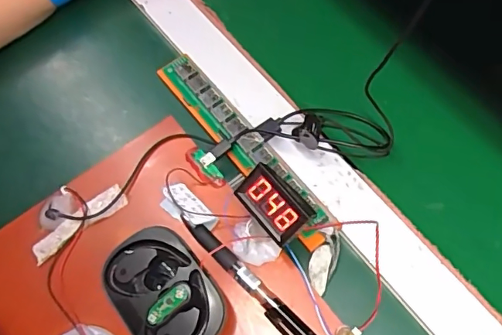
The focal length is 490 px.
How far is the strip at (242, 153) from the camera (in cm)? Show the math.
Edges: (170, 63), (324, 240)
Actual span ~ 18.1 cm
Span in the image = sqrt((324 - 170)**2 + (240 - 63)**2) = 235 px
Distance = focal length * actual span / span in the image = 490 * 18.1 / 235 = 37.7 cm
